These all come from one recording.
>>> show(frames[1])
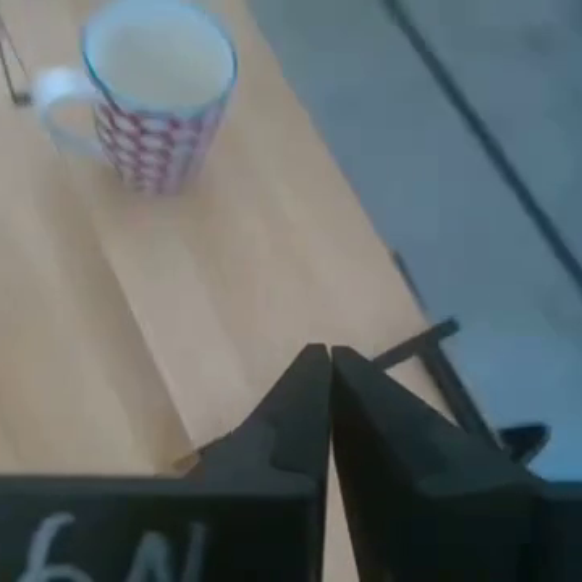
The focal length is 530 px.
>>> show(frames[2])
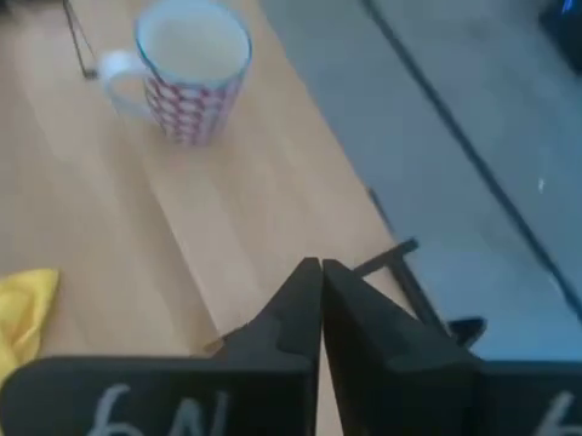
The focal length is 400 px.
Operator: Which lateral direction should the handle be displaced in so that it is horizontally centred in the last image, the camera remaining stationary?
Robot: right
